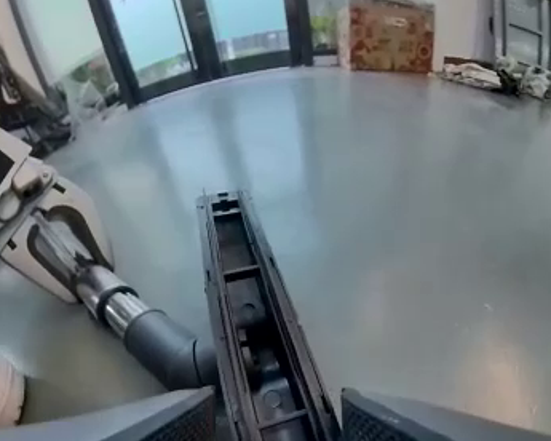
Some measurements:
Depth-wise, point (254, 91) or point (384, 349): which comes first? point (384, 349)
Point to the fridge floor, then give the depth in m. Not in this picture.
